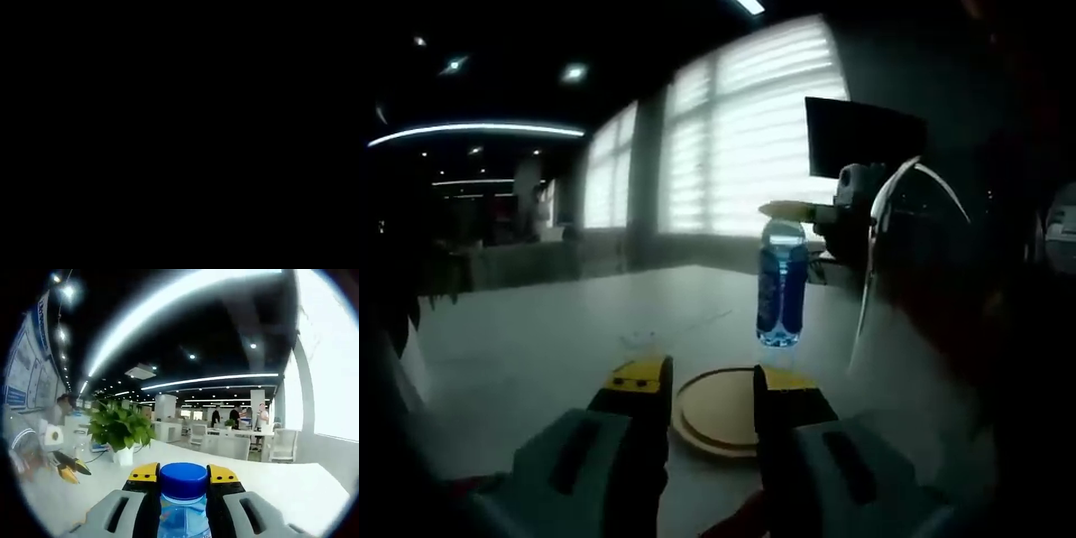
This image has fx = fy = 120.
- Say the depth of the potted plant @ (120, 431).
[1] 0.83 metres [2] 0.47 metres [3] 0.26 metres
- 2
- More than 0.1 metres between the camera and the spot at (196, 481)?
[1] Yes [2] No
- 2
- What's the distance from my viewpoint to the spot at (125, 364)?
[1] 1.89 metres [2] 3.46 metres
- 2
